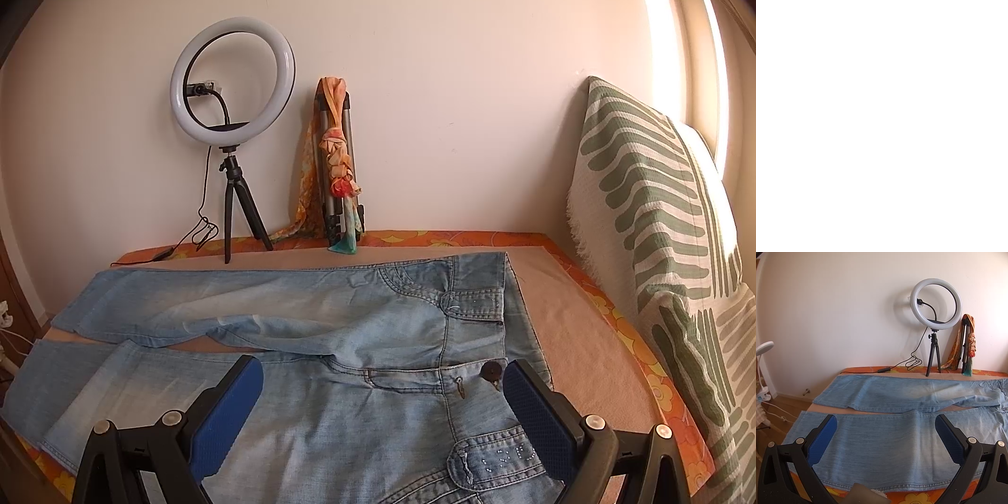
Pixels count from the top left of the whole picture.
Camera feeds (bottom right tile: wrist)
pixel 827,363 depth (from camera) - 0.72 meters
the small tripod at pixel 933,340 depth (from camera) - 0.48 meters
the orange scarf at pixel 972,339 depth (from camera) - 0.43 meters
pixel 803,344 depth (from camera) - 0.68 meters
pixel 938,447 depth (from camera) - 0.22 meters
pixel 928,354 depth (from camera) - 0.60 meters
